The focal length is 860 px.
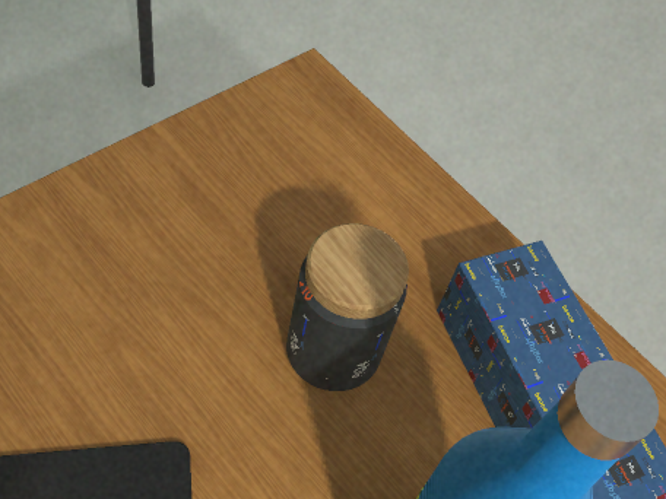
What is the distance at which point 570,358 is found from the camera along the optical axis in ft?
1.843

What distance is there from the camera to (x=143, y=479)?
1.781ft

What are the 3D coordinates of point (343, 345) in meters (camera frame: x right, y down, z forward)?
(0.007, 0.060, 0.539)

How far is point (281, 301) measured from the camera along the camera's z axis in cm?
63.7

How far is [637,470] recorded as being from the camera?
1.713ft

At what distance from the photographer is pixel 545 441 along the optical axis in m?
0.306

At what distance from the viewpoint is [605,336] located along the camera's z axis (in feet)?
2.155

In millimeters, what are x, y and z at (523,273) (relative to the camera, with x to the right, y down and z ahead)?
(134, 17, 596)

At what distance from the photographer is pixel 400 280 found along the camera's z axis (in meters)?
0.521

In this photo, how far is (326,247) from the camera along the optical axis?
52.7 cm

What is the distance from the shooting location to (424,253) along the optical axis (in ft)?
2.226
